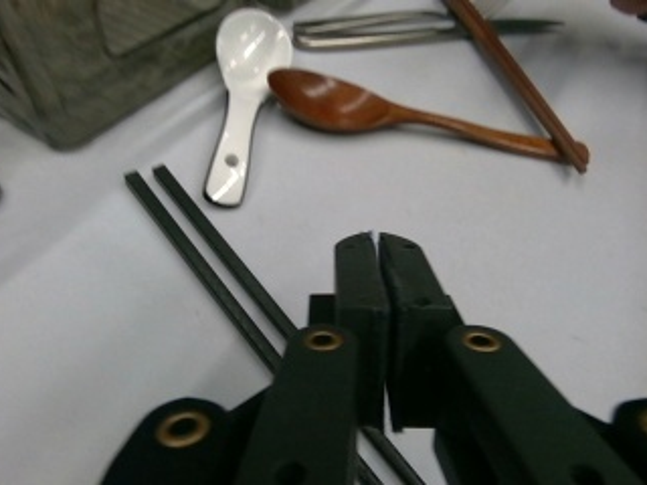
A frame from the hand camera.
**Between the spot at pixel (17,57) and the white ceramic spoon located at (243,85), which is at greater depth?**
the white ceramic spoon located at (243,85)

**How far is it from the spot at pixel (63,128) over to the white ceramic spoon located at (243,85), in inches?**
3 inches

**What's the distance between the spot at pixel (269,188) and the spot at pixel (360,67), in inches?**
5 inches

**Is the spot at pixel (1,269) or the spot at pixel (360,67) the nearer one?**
the spot at pixel (1,269)

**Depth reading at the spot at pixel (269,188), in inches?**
8 inches

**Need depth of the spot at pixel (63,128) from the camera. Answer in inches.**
8 inches

